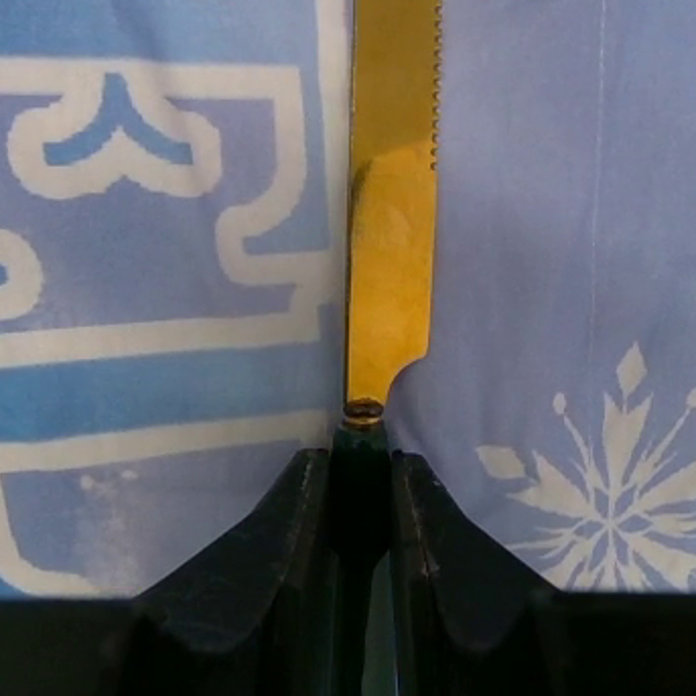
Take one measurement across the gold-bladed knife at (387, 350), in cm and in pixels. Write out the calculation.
Real span ≈ 1.3 cm
Opposite edges: (348, 348), (425, 352)
Span in pixels = √((425 − 348)² + (352 − 348)²) = 77 px
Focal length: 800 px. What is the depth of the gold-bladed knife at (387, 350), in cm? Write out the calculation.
Depth = focal length × real span ÷ span in pixels = 800 × 1.3 ÷ 77 = 13.5 cm
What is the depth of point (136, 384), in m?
0.133
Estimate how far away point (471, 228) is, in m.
0.144
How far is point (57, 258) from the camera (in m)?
0.124
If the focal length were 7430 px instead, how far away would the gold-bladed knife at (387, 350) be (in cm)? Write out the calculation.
Depth = focal length × real span ÷ span in pixels = 7430 × 1.3 ÷ 77 = 125.4 cm
